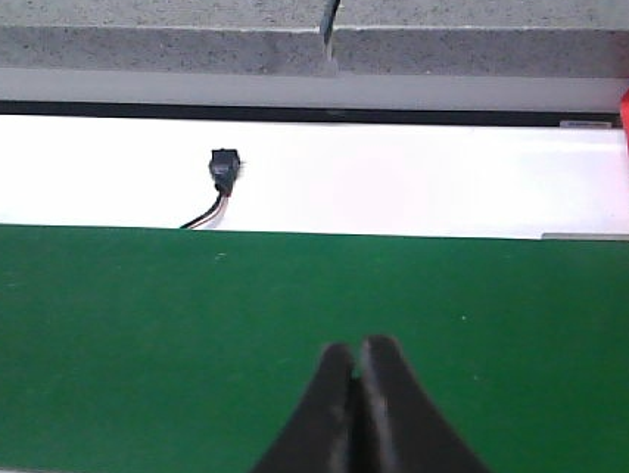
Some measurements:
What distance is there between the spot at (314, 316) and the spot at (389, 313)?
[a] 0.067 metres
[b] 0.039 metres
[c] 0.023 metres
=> [b]
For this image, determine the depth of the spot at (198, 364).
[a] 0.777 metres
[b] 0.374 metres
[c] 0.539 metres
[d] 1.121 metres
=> [b]
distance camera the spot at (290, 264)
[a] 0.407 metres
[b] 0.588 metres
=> [a]
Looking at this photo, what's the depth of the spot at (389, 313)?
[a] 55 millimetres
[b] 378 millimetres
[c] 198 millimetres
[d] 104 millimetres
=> [b]
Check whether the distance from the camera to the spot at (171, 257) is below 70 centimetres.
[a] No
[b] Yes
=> [b]
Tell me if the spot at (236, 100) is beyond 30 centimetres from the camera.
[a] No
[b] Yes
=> [b]
